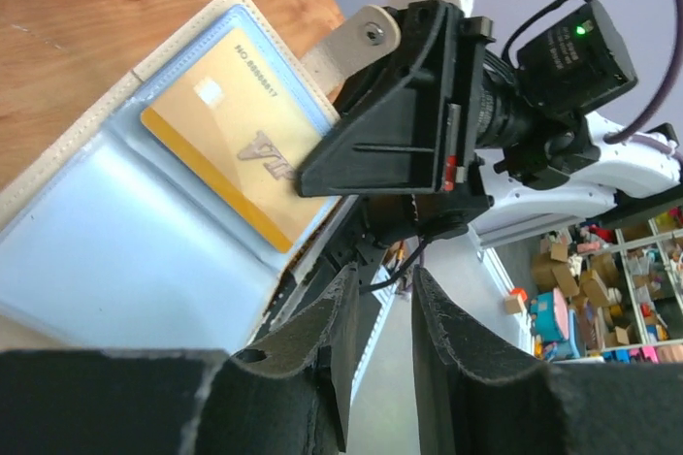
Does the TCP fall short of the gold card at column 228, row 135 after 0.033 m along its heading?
Yes
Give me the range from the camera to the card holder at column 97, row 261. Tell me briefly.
Along the camera's viewing axis, the card holder at column 97, row 261 is 0.127 m out.
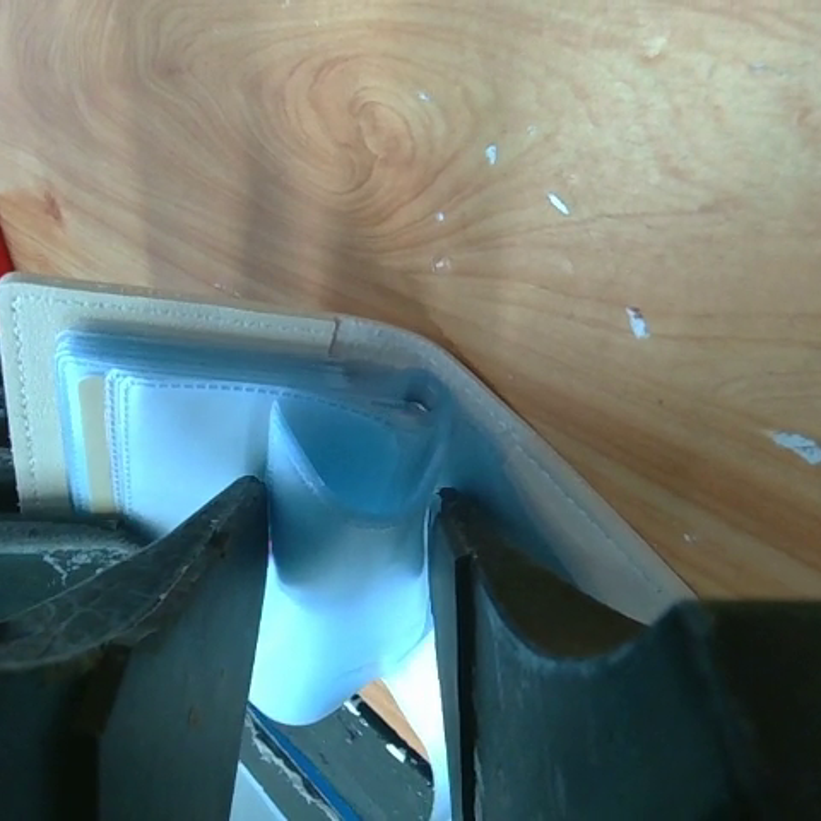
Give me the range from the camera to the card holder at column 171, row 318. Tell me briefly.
Along the camera's viewing axis, the card holder at column 171, row 318 is 0.130 m out.
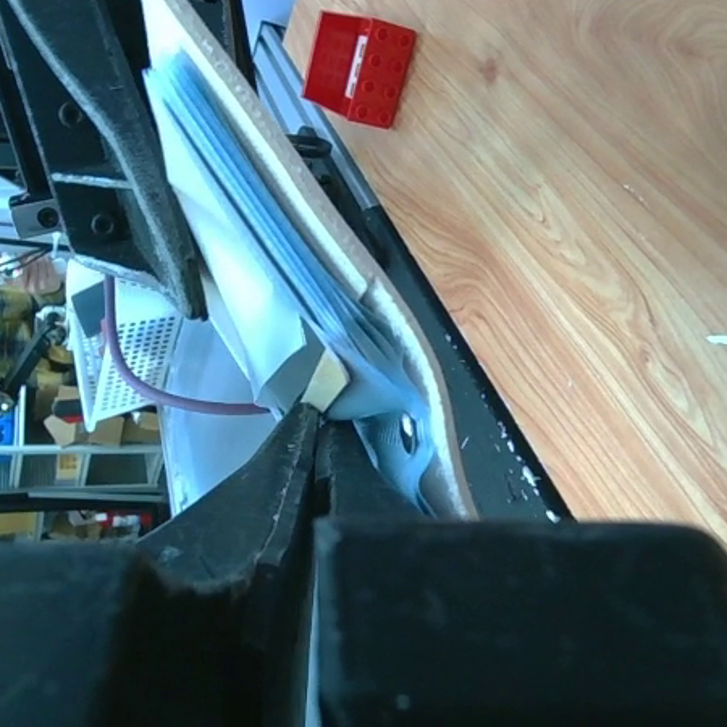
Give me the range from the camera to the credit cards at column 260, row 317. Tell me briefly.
Along the camera's viewing axis, the credit cards at column 260, row 317 is 0.128 m out.
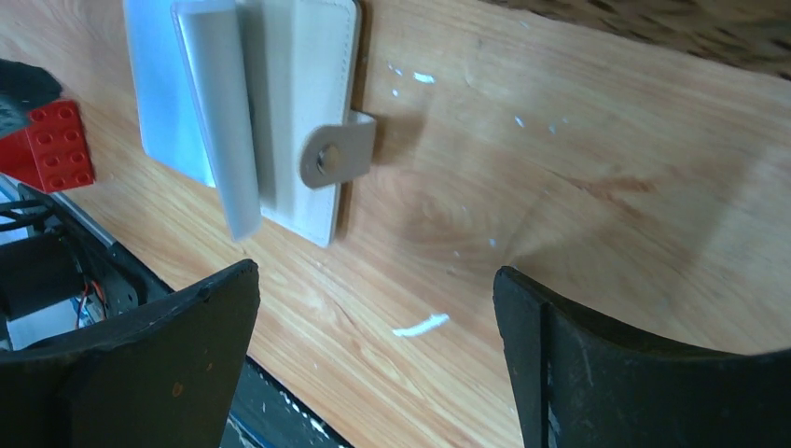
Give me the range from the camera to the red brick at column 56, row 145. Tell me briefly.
Along the camera's viewing axis, the red brick at column 56, row 145 is 0.286 m out.
